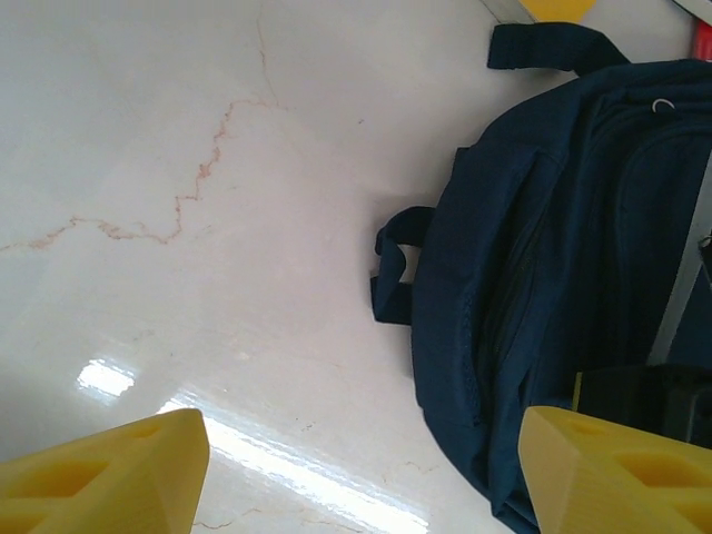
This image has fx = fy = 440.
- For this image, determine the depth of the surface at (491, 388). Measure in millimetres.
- Approximately 221 mm
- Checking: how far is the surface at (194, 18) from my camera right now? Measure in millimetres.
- Approximately 236 mm
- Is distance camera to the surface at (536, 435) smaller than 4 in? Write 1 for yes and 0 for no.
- 1
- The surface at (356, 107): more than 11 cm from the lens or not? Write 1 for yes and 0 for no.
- 1
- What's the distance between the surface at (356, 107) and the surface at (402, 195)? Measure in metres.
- Approximately 0.06 m
